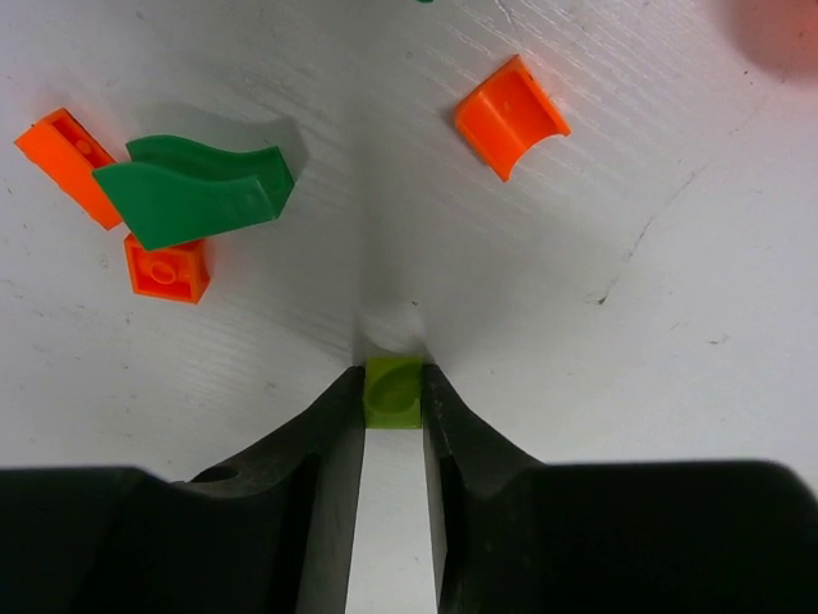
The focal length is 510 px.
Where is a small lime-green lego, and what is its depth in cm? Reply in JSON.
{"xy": [393, 377], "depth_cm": 14.4}
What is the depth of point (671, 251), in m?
0.119
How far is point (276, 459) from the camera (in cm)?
8.0
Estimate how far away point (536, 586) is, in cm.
3.5
